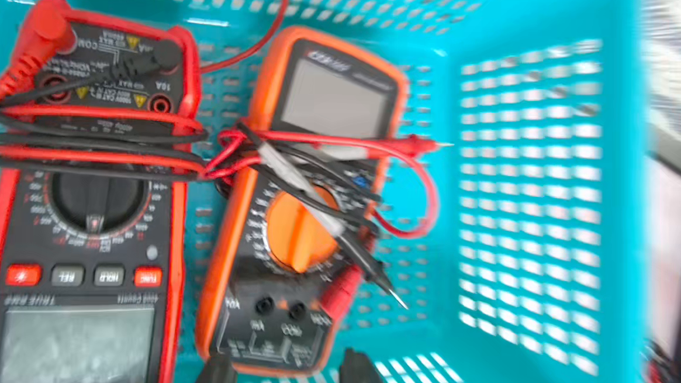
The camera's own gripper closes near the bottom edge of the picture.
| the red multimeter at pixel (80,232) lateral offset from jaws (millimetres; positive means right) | -85 |
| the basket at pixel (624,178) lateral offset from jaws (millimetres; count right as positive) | +166 |
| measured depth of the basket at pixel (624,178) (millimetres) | 195 |
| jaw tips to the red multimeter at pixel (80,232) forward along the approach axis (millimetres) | 68 |
